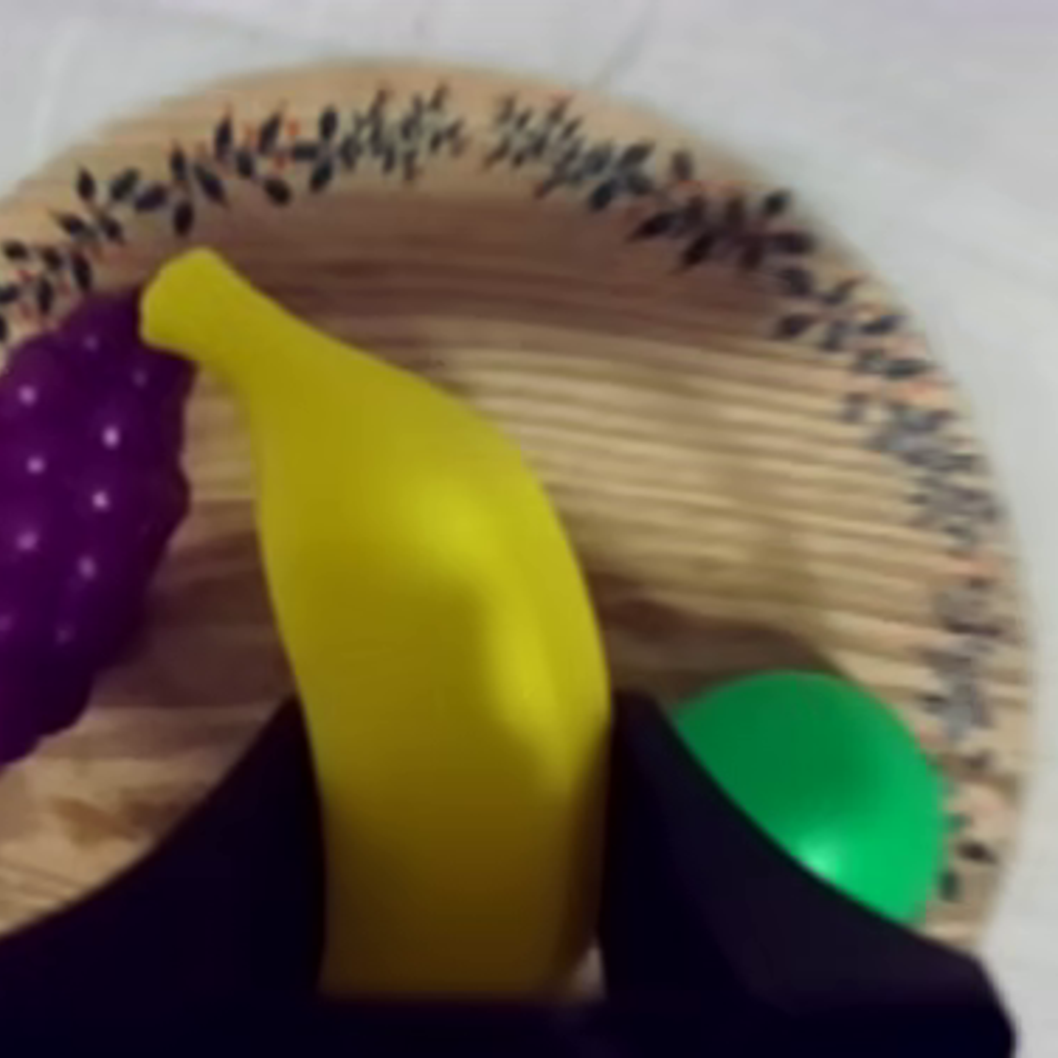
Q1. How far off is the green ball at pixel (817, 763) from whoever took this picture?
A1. 18.3 centimeters

